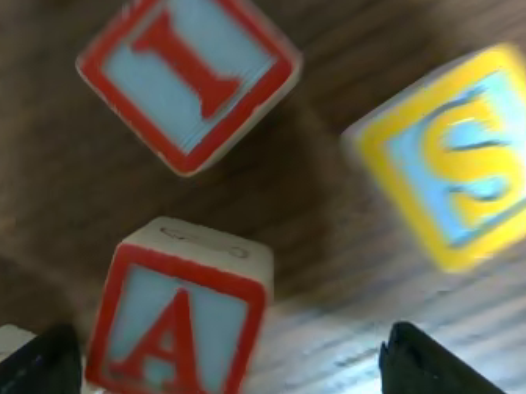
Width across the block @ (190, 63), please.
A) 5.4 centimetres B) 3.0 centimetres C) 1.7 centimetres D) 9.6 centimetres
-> B
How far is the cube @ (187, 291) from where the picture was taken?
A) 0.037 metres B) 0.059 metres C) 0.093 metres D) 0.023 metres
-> C
